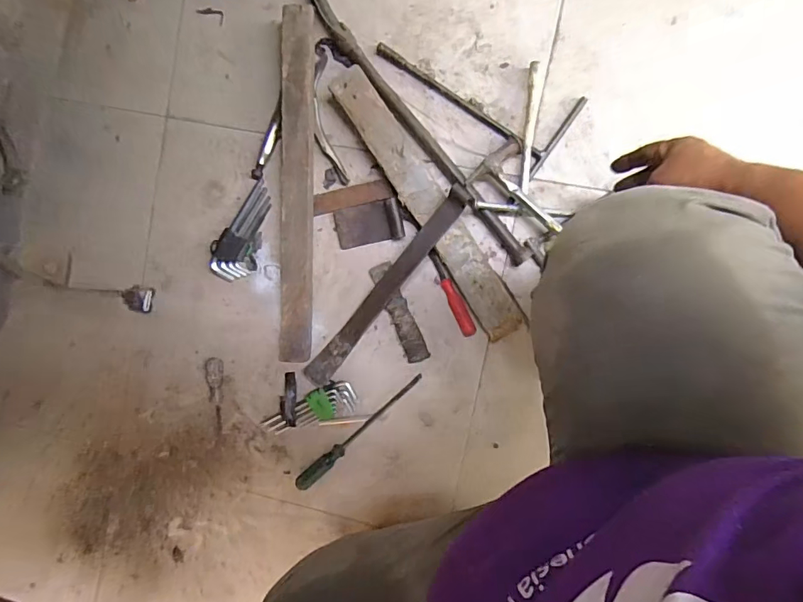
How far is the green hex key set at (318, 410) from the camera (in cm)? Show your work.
Edge pixels: (260, 422), (356, 408)
Real size across the view ≈ 16.0 cm
Size in pixels = √((356 - 260)² + (422 - 408)²) = 97 px
Focal length ≈ 470 px
Depth = focal length · real size / size in pixels = 470 · 16.0 / 97 = 77.5 cm
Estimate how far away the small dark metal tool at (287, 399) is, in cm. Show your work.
Edge pixels: (291, 371), (288, 426)
Real size across the view ≈ 9.2 cm
Size in pixels = √((291 - 288)² + (426 - 371)²) = 55 px
Depth = focal length · real size / size in pixels = 470 · 9.2 / 55 = 78.6 cm
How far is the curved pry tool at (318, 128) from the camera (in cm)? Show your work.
Edge pixels: (321, 38), (338, 181)
Real size across the view ≈ 23.1 cm
Size in pixels = √((338 - 321)² + (181 - 38)²) = 144 px
Depth = focal length · real size / size in pixels = 470 · 23.1 / 144 = 75.4 cm
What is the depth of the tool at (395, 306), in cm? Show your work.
Edge pixels: (378, 264), (420, 361)
Real size across the view ≈ 16.8 cm
Size in pixels = √((420 - 378)² + (361 - 264)²) = 106 px
Depth = focal length · real size / size in pixels = 470 · 16.8 / 106 = 74.5 cm
